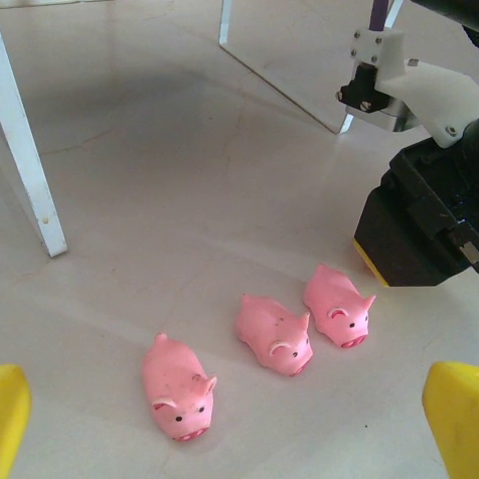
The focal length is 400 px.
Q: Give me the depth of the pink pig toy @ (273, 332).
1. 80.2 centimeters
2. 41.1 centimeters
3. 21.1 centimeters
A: 3
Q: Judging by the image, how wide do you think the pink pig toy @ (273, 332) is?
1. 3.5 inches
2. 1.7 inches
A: 2
